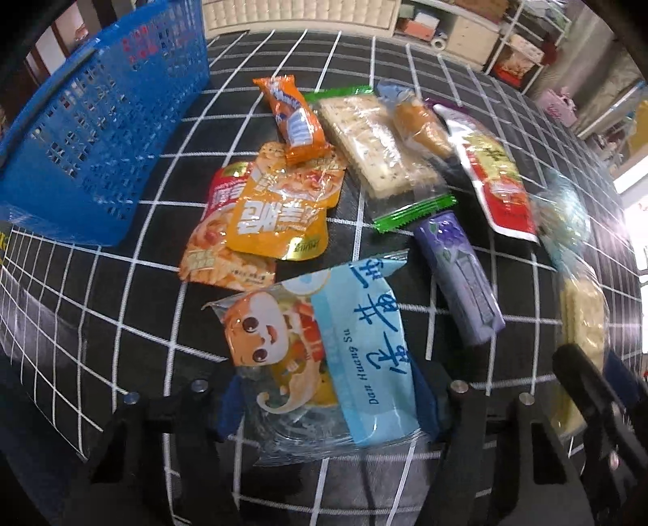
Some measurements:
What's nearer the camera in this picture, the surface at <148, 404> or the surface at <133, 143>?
The surface at <148, 404>.

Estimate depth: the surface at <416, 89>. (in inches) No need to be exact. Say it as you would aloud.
Seven inches.

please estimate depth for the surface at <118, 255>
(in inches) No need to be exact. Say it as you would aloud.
Five inches.

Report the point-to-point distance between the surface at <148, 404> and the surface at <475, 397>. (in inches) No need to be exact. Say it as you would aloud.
Four inches.

